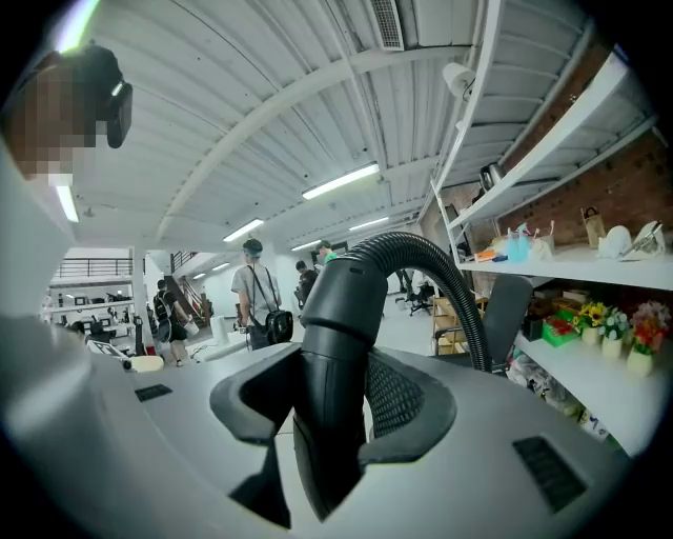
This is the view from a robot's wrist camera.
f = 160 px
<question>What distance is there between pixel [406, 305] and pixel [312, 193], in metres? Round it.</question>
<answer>Roughly 3.57 m.</answer>
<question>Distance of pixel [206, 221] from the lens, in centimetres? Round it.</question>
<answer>Looks like 294 cm.</answer>
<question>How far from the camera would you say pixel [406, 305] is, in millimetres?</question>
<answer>Estimated at 3983 mm.</answer>
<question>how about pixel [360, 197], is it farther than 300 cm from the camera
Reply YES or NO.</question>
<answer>YES</answer>
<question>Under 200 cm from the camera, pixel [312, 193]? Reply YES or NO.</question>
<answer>NO</answer>
